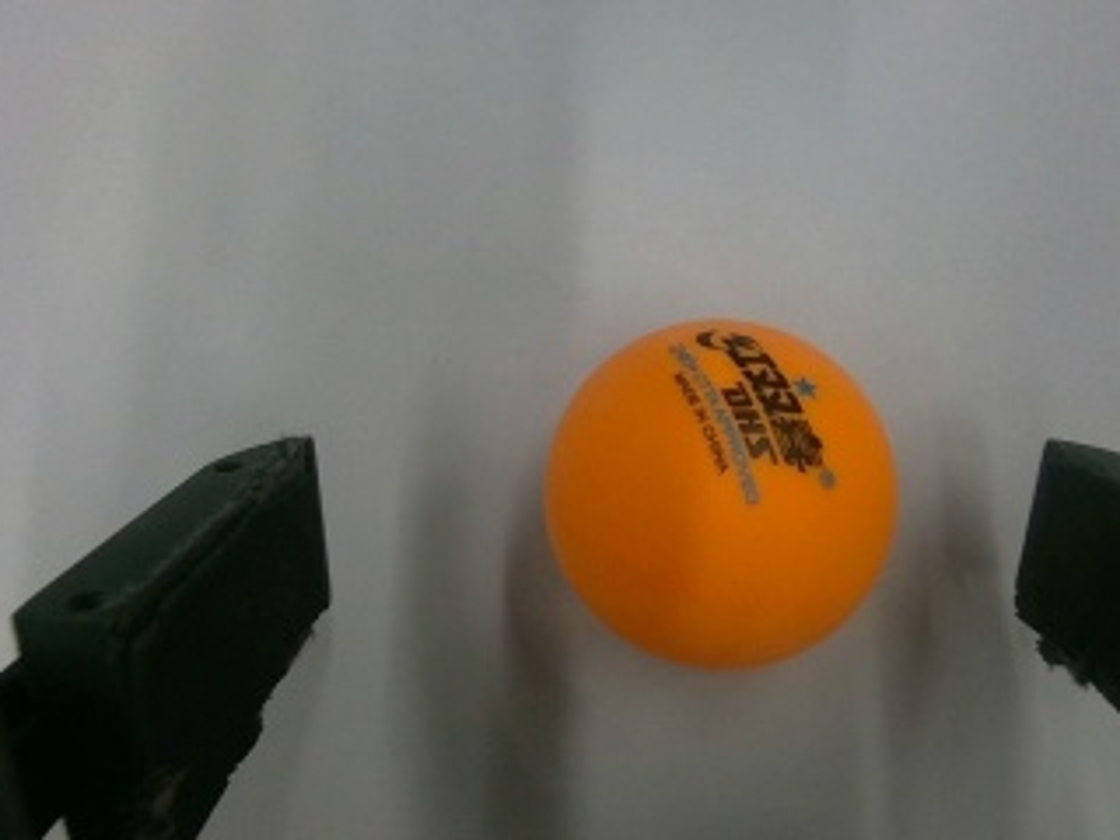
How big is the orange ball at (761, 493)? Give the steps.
True size: about 3.6 cm
Edge pixels: (547, 493), (894, 493)
Size in the image = 894 - 547 = 347 px
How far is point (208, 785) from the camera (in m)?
0.06
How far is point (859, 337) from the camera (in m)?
0.11
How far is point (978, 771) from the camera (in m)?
0.10
